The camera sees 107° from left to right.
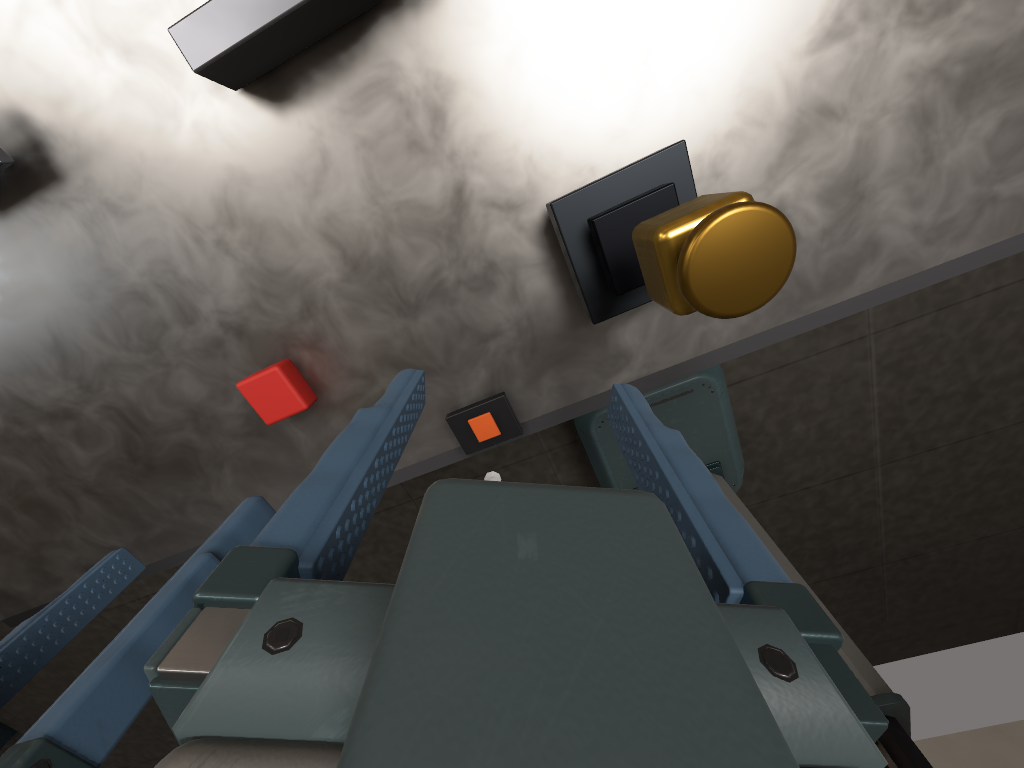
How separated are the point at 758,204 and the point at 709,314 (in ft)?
0.173

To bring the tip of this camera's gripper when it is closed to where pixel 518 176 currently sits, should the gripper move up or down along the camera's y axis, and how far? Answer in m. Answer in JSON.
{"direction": "up", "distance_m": 0.205}

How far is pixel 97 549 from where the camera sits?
56.9 cm

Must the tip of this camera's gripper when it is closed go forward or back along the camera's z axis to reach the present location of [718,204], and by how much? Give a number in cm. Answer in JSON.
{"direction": "forward", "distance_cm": 3.3}

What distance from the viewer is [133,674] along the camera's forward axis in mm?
121

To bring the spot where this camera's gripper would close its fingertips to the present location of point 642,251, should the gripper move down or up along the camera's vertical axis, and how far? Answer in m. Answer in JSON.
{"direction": "up", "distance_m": 0.087}

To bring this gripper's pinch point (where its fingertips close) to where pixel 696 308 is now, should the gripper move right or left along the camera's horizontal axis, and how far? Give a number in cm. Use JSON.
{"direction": "right", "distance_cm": 9.3}

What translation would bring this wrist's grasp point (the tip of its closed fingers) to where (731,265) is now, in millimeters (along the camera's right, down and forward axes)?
(105, -62, 18)

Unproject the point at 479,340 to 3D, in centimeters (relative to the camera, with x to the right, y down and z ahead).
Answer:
(-3.7, -5.0, 43.6)

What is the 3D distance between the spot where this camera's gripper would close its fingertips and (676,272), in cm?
12.0

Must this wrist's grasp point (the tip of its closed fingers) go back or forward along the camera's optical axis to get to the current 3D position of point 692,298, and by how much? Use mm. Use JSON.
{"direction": "forward", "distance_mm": 25}

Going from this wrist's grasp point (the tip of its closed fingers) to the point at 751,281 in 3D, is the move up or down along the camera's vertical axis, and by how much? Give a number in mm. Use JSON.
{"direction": "up", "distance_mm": 55}

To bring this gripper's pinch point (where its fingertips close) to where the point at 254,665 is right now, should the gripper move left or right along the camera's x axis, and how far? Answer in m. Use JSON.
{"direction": "left", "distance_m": 0.035}

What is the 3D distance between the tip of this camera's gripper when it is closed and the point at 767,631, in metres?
0.122

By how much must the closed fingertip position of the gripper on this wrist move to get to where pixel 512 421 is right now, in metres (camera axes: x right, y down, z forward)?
(-0.002, 0.041, 0.297)

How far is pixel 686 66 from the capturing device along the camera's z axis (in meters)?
0.334

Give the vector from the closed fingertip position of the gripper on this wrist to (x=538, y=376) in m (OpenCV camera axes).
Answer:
(0.029, -0.013, 0.286)

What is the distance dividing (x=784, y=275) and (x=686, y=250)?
51 mm

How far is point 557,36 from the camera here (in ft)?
1.069

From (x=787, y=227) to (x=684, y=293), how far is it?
0.171 ft
